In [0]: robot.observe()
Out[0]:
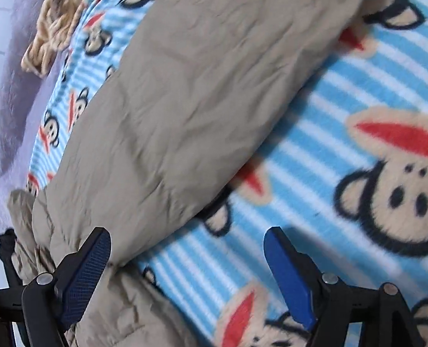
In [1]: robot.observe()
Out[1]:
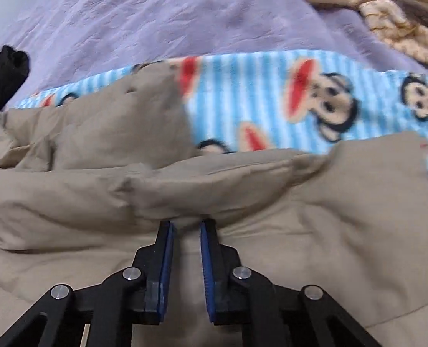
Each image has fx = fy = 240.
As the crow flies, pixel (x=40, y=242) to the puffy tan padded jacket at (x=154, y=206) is 3 in.
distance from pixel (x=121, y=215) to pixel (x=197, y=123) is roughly 4 in
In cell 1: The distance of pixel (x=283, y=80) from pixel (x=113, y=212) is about 7 in.
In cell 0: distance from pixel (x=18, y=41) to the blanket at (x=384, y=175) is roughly 30 in
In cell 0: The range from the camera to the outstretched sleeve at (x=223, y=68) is 5 in.
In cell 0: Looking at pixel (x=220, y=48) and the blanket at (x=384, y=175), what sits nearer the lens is the blanket at (x=384, y=175).
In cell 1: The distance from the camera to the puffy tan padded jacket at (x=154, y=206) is 5 in.
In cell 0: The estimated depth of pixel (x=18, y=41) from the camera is 15 in.
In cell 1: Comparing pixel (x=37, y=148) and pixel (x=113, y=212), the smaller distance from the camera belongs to pixel (x=113, y=212).
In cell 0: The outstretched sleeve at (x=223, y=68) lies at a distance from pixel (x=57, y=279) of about 5 in.
